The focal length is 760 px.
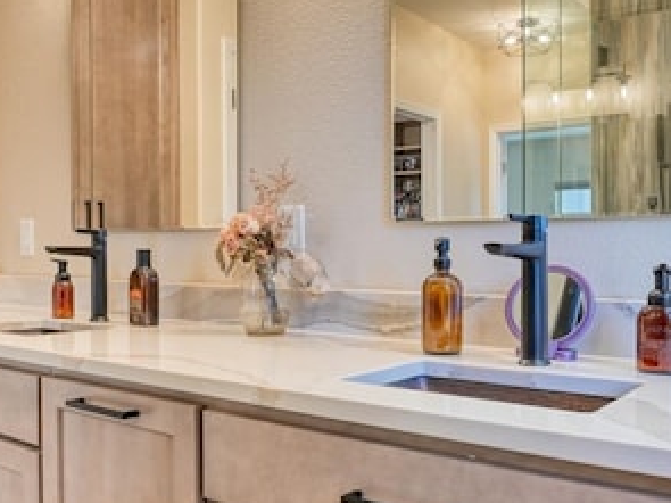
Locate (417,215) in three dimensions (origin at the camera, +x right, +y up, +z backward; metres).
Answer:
(0.18, 0.08, -1.63)

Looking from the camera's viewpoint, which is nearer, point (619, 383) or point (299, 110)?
point (619, 383)

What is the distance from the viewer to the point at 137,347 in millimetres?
1528

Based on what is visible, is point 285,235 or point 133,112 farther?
point 133,112

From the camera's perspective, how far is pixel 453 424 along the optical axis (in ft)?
2.93

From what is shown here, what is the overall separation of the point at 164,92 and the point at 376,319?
3.13ft

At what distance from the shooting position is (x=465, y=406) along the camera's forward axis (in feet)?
3.08

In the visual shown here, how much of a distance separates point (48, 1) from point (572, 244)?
195cm

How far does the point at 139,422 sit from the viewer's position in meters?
1.28

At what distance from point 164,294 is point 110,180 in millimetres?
437

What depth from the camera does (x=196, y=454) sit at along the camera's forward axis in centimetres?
120

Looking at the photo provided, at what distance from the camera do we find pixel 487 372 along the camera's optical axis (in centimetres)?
127

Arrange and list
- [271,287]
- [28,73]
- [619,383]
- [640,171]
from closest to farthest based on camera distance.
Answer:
[619,383]
[640,171]
[271,287]
[28,73]

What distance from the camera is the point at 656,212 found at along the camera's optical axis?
1337 millimetres

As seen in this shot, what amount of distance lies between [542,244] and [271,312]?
0.67 metres

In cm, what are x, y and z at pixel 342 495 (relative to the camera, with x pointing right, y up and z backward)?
(1, -33, -101)

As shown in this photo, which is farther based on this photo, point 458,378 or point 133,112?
point 133,112

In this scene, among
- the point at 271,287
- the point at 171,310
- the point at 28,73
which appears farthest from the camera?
the point at 28,73

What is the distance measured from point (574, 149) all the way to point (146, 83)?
1296 mm

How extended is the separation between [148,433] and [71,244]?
1302 millimetres

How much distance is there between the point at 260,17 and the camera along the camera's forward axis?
6.32 feet

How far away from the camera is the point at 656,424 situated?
0.85 meters

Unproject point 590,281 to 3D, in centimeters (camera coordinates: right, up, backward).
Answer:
(47, -6, -141)
